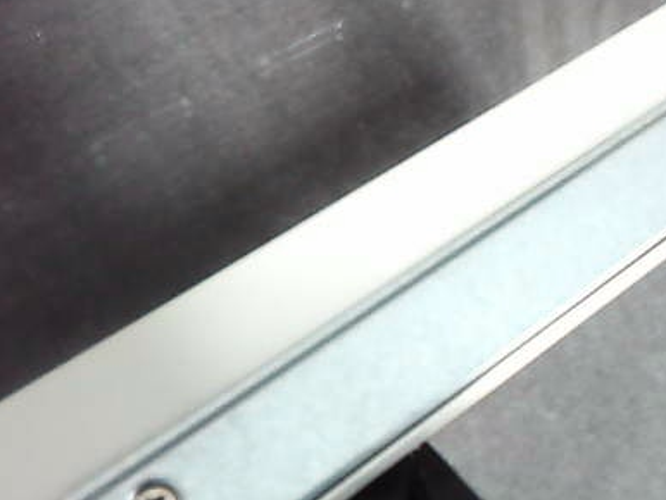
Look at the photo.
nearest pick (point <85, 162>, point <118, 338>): Point <118, 338>
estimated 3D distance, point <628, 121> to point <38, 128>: 172 millimetres
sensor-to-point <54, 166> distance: 235 millimetres
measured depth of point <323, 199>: 237 millimetres
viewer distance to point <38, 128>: 239 millimetres
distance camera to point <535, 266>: 119 millimetres
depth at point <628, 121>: 133 millimetres
